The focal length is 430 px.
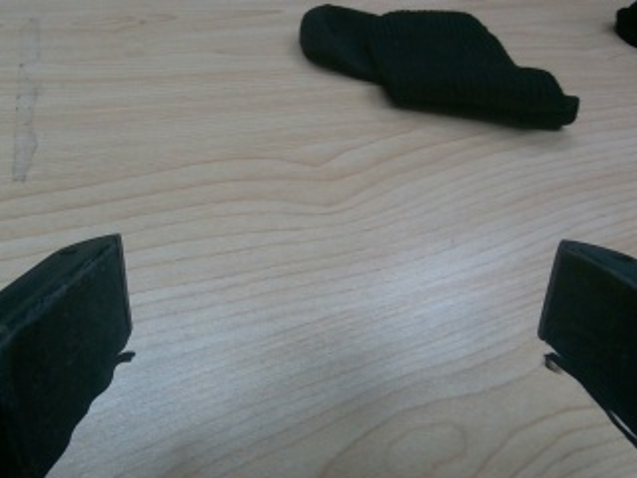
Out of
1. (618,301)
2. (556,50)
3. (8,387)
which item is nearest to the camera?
(8,387)

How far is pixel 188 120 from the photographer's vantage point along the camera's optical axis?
20.4 centimetres

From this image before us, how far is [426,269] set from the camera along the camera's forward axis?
0.162 m

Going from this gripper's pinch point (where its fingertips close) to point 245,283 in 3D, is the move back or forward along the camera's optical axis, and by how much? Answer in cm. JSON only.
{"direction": "forward", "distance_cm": 3.4}

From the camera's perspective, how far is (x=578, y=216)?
193 mm

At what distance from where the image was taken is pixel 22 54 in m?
0.226

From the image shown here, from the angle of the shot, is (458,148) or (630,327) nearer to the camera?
(630,327)

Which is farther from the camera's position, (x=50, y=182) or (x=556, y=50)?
(x=556, y=50)

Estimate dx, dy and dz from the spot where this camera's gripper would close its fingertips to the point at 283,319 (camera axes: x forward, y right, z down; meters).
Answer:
(0.027, -0.015, 0.019)

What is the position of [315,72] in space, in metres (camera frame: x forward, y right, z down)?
(0.249, -0.002, -0.096)

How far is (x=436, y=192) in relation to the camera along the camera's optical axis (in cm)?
19.2

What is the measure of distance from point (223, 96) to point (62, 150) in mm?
82

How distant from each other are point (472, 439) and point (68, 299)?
11.1 centimetres

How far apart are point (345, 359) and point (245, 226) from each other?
63 millimetres

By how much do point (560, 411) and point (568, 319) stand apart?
6.2cm

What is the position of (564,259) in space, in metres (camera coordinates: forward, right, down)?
(0.087, 0.048, 0.004)

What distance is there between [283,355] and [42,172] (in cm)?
12.6

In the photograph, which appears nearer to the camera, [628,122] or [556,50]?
[628,122]

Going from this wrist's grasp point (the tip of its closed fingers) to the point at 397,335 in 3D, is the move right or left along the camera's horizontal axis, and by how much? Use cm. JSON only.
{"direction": "right", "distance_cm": 2.2}

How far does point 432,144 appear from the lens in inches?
8.47

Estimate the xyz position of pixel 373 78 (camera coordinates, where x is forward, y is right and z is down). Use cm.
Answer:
(24.5, 3.0, -9.0)

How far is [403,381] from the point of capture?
0.132m

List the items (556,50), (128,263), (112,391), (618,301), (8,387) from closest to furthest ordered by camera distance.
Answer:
(8,387)
(618,301)
(112,391)
(128,263)
(556,50)

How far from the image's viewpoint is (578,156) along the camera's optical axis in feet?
0.736

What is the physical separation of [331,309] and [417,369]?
33mm

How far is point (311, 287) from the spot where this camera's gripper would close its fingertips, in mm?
38

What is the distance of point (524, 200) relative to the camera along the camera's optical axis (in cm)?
19.6
